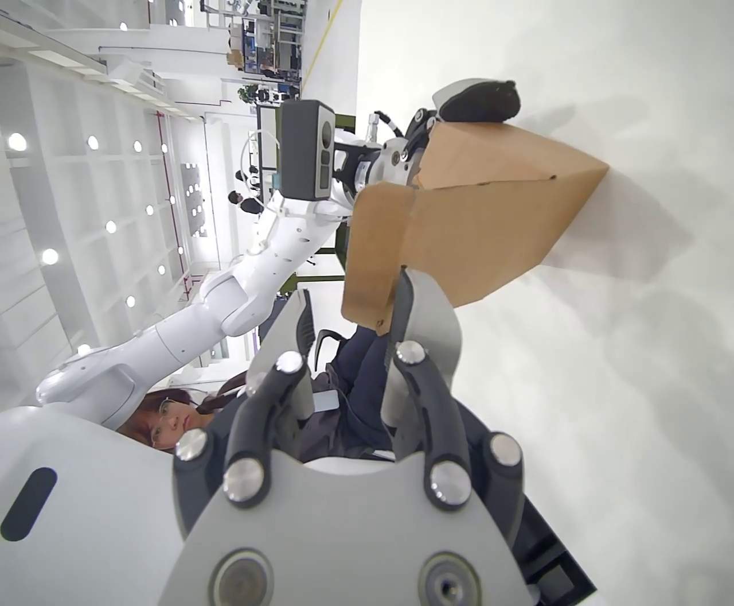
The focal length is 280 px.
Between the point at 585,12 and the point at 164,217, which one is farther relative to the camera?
the point at 164,217

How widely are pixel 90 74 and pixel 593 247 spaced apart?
676.0 cm

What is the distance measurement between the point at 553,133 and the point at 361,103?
47.8 centimetres

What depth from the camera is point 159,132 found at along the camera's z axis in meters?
5.94

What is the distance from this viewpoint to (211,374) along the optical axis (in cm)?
506.0

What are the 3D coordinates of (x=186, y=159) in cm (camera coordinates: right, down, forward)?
(-389.0, -289.2, 600.1)

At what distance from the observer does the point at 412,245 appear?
0.379 ft

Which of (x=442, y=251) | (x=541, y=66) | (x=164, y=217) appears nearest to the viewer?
(x=442, y=251)

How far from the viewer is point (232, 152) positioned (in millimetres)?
5835

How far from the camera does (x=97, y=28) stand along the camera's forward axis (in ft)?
12.55

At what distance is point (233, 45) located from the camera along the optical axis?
4.33 metres

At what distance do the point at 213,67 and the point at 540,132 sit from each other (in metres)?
6.42

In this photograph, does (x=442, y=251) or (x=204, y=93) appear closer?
(x=442, y=251)

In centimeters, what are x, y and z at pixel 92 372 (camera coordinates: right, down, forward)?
(-41.8, 13.3, 40.2)

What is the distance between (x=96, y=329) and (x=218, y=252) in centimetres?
284.8

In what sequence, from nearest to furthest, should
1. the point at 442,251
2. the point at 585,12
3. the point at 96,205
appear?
the point at 442,251
the point at 585,12
the point at 96,205

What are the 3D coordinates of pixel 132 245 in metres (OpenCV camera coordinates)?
(-4.622, -0.858, 5.408)

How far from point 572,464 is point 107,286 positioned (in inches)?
262.66

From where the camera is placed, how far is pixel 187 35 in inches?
168.97

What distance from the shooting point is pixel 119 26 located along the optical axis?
411.9 centimetres

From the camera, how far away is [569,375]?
191 millimetres

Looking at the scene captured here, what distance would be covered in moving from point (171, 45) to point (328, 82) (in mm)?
3591

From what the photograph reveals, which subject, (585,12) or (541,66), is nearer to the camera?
(585,12)
